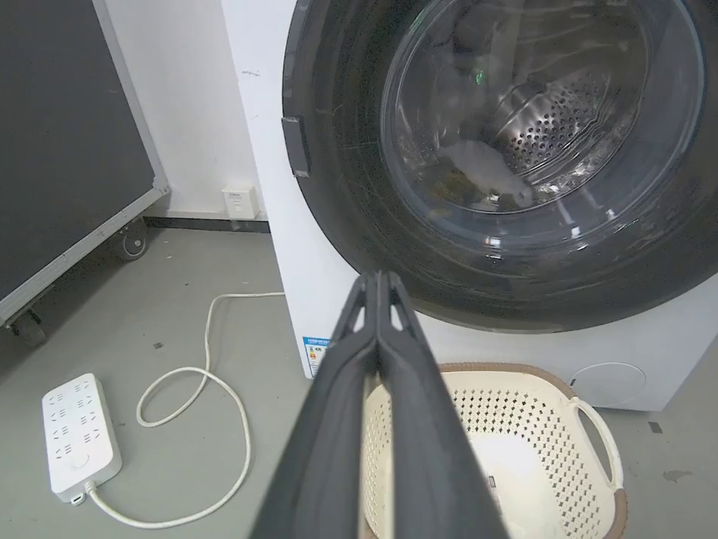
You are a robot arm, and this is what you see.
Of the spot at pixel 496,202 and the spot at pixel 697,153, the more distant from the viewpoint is the spot at pixel 496,202.
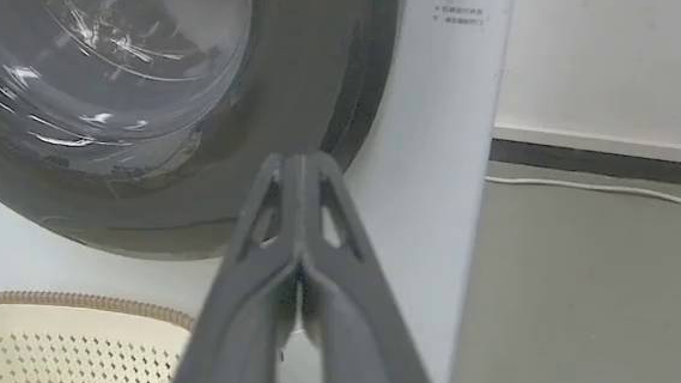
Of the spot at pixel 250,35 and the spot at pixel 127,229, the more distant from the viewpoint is the spot at pixel 127,229.
